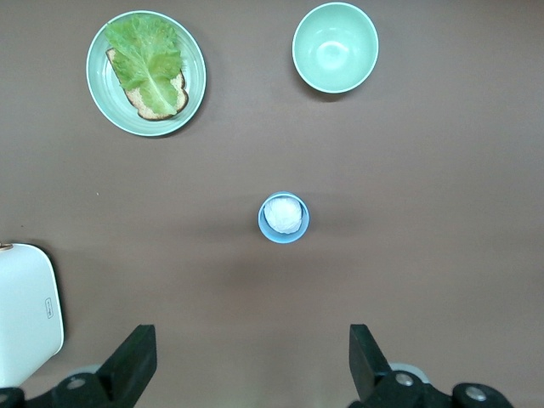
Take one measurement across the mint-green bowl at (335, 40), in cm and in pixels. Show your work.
Physical size ≈ 13.4 cm
Edges: (292, 48), (377, 48)
Apparent size = 377 − 292 = 85 px
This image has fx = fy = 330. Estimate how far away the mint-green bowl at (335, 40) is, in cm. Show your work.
Distance = focal length × physical size / apparent size = 330 × 13.4 / 85 = 52.0 cm
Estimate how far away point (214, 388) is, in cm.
68.1
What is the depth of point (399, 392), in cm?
9.8
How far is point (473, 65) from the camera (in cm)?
56.6
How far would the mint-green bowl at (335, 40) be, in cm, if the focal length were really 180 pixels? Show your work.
Distance = focal length × physical size / apparent size = 180 × 13.4 / 85 = 28.4 cm
